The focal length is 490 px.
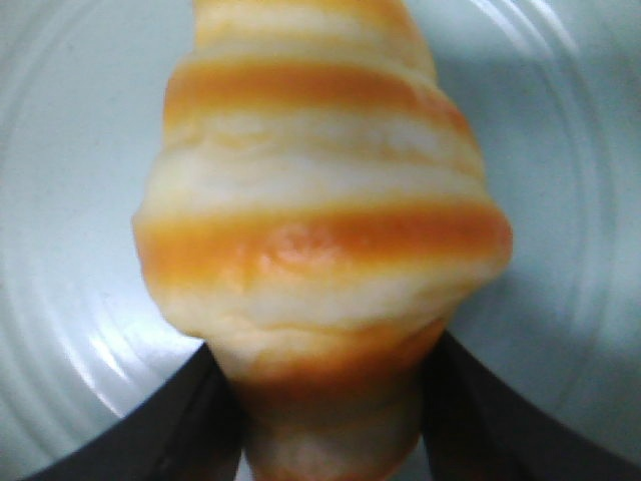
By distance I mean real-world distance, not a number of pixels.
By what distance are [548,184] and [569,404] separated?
0.186 ft

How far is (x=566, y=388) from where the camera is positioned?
128 millimetres

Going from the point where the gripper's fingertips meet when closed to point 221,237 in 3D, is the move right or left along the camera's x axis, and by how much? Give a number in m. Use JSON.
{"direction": "left", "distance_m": 0.019}

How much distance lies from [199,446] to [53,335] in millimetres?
79

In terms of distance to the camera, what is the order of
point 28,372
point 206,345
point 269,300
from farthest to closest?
1. point 28,372
2. point 206,345
3. point 269,300

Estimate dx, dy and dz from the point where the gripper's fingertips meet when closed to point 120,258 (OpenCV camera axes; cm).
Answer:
(-5.5, -2.4, 1.5)

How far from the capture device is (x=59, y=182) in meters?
0.131

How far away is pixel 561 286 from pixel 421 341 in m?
0.057

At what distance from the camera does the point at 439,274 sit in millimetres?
84

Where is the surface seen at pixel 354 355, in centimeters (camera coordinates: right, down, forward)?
(0.6, 2.2, 8.5)

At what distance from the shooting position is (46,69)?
0.425 feet

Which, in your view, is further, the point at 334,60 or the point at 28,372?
the point at 28,372

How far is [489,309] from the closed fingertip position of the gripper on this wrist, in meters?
0.046

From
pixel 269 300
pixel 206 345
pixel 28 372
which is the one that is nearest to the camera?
pixel 269 300

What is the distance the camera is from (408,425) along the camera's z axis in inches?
2.90

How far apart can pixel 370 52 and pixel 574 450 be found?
74 mm

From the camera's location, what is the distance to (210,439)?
0.233ft

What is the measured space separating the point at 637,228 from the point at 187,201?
10.7cm

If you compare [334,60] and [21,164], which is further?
[21,164]

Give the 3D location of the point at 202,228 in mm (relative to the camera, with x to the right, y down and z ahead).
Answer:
(-20, 0, 84)

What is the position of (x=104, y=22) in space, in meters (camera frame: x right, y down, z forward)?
(-0.056, -0.054, 0.131)

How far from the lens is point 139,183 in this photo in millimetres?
132

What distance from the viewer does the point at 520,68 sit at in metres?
0.130

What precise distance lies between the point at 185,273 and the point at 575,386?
0.104m

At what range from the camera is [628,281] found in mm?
122

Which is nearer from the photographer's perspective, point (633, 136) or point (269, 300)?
point (269, 300)
